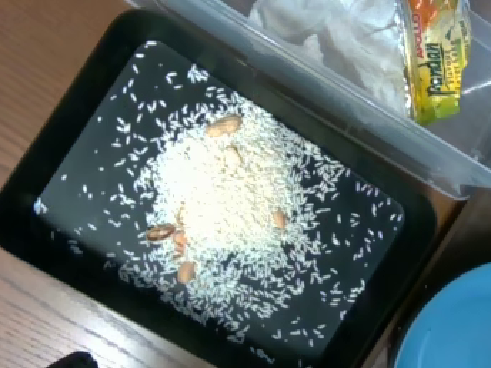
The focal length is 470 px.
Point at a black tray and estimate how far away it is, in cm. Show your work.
Pixel: (37, 240)
Edge pixels: (54, 110), (389, 317)
Apparent size = √((389 - 54)² + (317 - 110)²) = 394 px
True size ≈ 30.1 cm
Depth = focal length × true size / apparent size = 470 × 30.1 / 394 = 35.9 cm
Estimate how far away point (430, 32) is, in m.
0.329
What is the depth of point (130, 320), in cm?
34.7
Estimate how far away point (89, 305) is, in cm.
34.9
